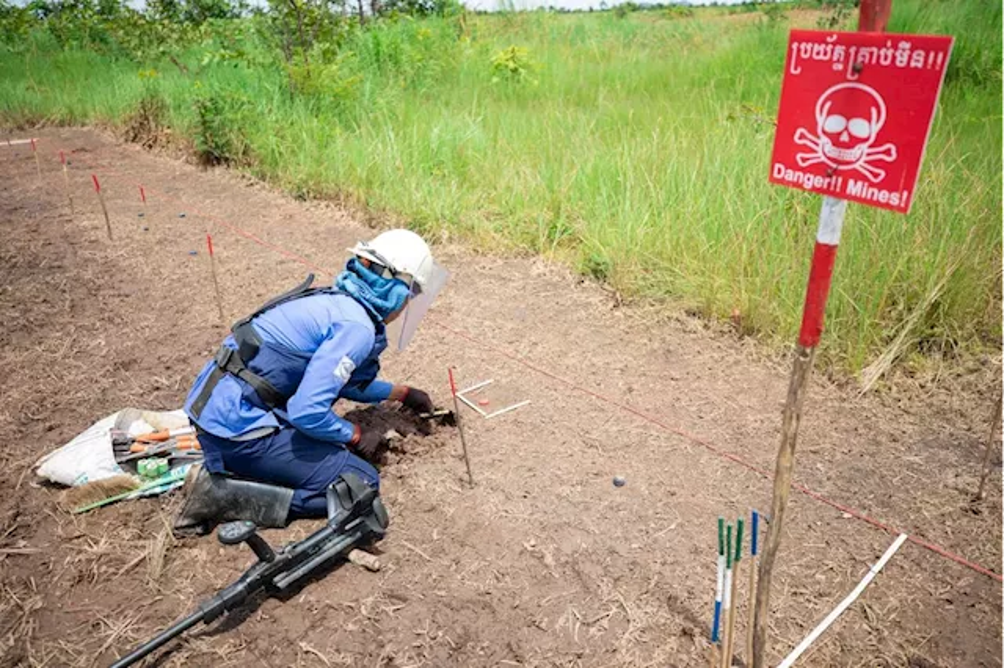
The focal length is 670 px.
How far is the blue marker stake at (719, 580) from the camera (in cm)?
159.2
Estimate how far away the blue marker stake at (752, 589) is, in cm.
174.6
